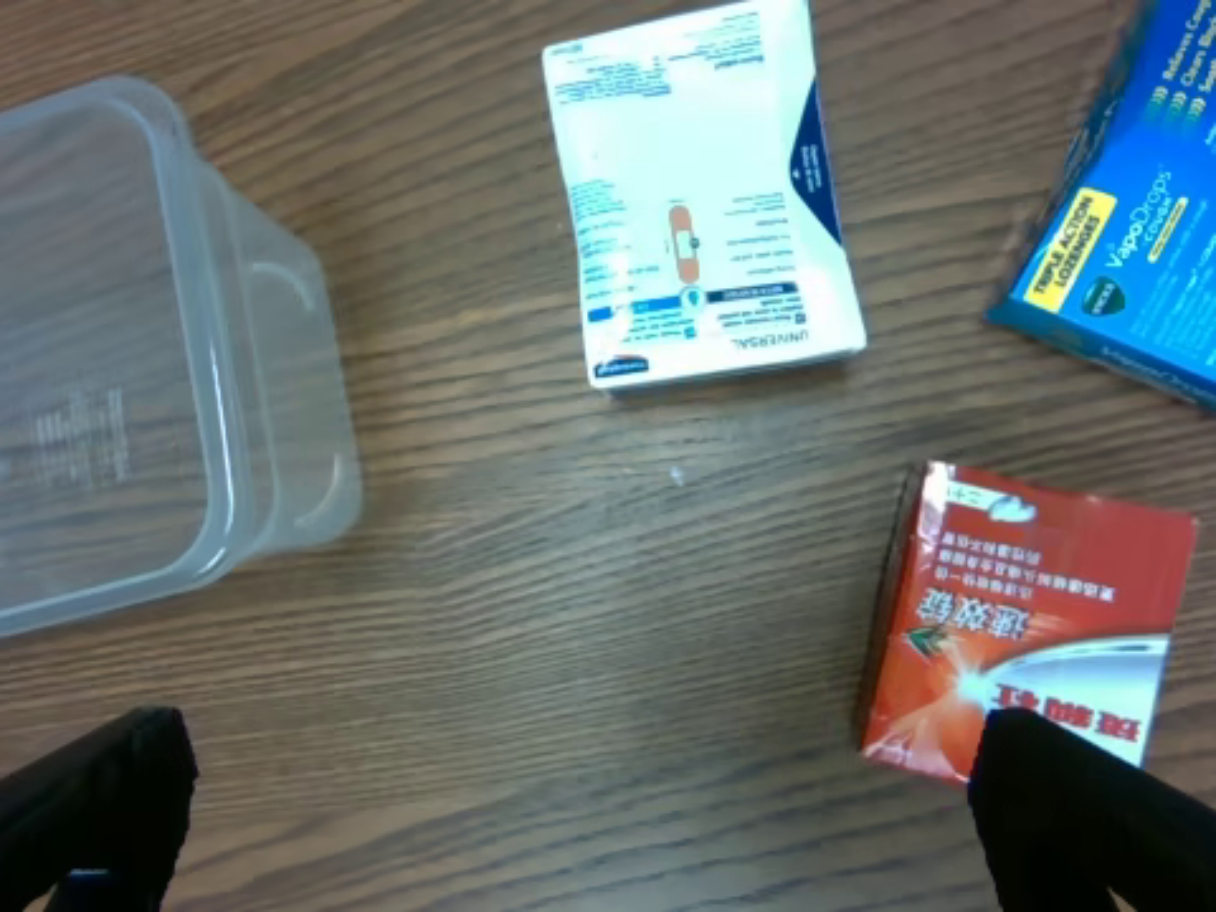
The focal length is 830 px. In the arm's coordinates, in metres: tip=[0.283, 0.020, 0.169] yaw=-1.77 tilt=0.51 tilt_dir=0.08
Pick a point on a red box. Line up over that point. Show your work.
Red box: at (1037, 573)
Where the gripper would land: (658, 589)
Offset right in the picture ≈ 0.106 m
Offset up in the picture ≈ 0.009 m
Picture right, in the arm's axes = (cos(yaw), sin(yaw)) = (cos(-1.77), sin(-1.77)) = (-0.198, -0.980)
Picture up, in the arm's axes = (-sin(yaw), cos(yaw)) = (0.980, -0.198)
Move = offset right · picture right + offset up · picture up = 0.106 · (-0.198, -0.980) + 0.009 · (0.980, -0.198) = (-0.012, -0.106) m
Goal = tip + move = (0.283, 0.020) + (-0.012, -0.106) = (0.271, -0.086) m
Length of the move = √((-0.012)² + (-0.106)²) = 0.107 m
Already lined up (within 0.02 m)? 0.107 ≥ 0.02, so no
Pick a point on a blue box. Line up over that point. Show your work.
Blue box: at (1199, 264)
Where the gripper would land: (658, 589)
Offset right in the picture ≈ 0.148 m
Offset up in the picture ≈ 0.093 m
Picture right, in the arm's axes = (cos(yaw), sin(yaw)) = (cos(-1.77), sin(-1.77)) = (-0.198, -0.980)
Picture up, in the arm's axes = (-sin(yaw), cos(yaw)) = (0.980, -0.198)
Move = offset right · picture right + offset up · picture up = 0.148 · (-0.198, -0.980) + 0.093 · (0.980, -0.198) = (0.062, -0.163) m
Goal = tip + move = (0.283, 0.020) + (0.062, -0.163) = (0.345, -0.143) m
Length of the move = √(0.062² + (-0.163)²) = 0.174 m
Already lined up (within 0.02 m)? 0.174 ≥ 0.02, so no
